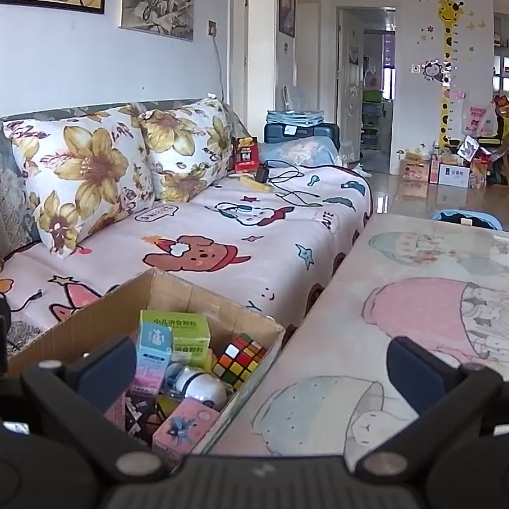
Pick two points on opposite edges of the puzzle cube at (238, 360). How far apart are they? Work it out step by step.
Physical size ≈ 4.0 cm
Opposite edges: (224, 350), (253, 371)
Apparent size = √((253 - 224)² + (371 - 350)²) = 36 px
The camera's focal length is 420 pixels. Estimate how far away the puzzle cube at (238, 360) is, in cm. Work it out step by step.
Depth = focal length · physical size / apparent size = 420 · 4.0 / 36 = 46.7 cm
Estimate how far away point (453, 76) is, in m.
3.497
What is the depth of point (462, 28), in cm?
331.3
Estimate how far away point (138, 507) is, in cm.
4.5
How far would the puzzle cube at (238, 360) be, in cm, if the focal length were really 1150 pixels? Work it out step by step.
Depth = focal length · physical size / apparent size = 1150 · 4.0 / 36 = 127.8 cm
